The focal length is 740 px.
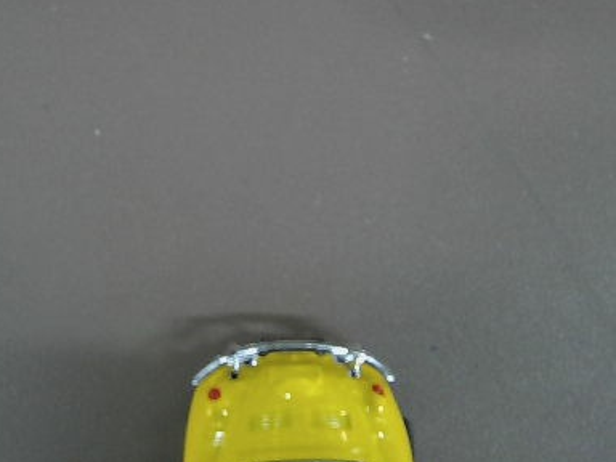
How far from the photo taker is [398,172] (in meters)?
0.17

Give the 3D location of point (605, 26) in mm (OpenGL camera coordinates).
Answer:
(68, 47, -174)

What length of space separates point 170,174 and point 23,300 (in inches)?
1.75

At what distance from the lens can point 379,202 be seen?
172 millimetres

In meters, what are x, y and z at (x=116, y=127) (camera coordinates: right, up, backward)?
(-0.044, 0.024, -0.166)

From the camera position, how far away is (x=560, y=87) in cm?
17.4

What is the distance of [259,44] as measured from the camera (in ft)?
0.55

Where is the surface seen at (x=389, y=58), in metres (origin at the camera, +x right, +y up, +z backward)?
(0.019, 0.040, -0.170)

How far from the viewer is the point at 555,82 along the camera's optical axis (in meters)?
0.17

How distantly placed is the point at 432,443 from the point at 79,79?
115mm

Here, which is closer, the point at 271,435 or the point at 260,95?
the point at 271,435

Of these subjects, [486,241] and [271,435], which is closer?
[271,435]

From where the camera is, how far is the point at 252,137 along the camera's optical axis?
168 millimetres

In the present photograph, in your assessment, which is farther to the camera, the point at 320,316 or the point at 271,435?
the point at 320,316

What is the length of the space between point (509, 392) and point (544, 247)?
3.4cm

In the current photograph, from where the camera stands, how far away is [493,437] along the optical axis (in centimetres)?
17.6

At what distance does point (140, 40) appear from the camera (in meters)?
0.17

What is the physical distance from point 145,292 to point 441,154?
75mm

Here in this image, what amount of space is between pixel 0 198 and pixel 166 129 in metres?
0.04

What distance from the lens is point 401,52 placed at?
0.17 m
